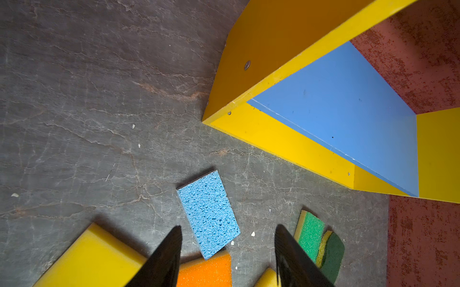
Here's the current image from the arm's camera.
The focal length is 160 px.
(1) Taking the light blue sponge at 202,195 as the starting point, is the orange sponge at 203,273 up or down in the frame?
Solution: down
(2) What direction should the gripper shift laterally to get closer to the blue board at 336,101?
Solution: right
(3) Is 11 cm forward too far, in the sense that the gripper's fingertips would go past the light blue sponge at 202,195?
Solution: no
